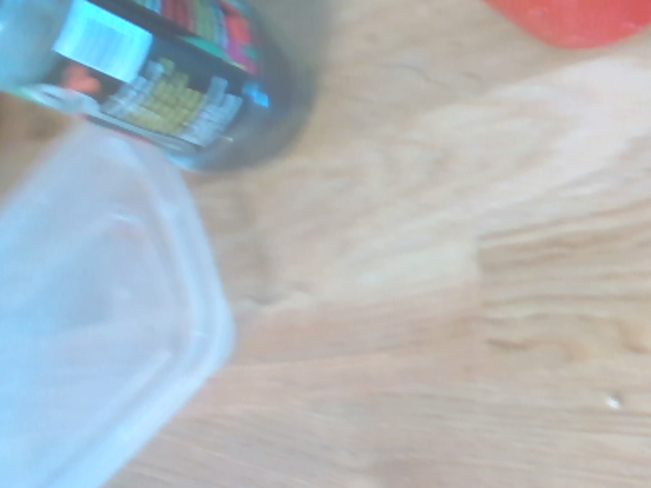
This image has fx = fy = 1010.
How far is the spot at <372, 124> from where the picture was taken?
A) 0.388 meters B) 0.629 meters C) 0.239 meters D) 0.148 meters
A
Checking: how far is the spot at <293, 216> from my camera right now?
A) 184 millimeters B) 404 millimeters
B
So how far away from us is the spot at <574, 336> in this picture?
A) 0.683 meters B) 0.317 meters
B
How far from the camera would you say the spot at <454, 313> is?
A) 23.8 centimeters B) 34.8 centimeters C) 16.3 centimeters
B
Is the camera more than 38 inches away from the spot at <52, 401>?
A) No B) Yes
A
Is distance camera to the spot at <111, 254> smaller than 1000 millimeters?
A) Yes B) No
A
